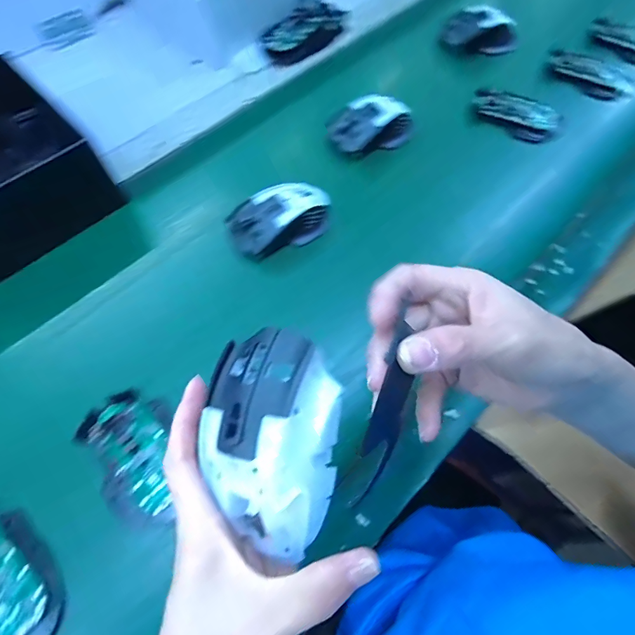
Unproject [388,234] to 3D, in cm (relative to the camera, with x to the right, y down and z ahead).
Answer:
(11.1, -13.0, 60.4)

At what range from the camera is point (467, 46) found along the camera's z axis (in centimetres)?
55.4

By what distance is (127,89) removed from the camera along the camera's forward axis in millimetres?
526

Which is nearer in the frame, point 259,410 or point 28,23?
point 259,410

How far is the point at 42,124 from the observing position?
44.6 centimetres

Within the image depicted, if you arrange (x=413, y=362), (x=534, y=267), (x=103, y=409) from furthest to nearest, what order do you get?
1. (x=534, y=267)
2. (x=103, y=409)
3. (x=413, y=362)

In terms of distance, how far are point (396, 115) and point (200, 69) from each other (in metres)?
0.29

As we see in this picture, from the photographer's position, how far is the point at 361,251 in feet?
2.05

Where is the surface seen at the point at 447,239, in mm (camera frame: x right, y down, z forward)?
(187, -113, 554)

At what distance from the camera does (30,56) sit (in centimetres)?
53.5

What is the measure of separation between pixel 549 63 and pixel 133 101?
1.900 ft

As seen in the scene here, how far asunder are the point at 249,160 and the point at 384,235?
250mm

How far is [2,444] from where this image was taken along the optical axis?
633 mm

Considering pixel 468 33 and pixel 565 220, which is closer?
pixel 565 220

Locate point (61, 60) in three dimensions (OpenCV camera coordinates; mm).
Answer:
(-360, -361, 541)

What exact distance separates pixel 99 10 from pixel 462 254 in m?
0.63

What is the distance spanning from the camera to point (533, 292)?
1.345 ft

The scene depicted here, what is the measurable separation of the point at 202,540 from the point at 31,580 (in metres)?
0.22

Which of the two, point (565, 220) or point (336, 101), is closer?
point (565, 220)

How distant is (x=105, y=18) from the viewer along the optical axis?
557 mm

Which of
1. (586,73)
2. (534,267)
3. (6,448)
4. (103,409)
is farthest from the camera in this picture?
(6,448)

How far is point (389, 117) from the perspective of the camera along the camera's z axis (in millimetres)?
458

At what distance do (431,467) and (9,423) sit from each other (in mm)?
688
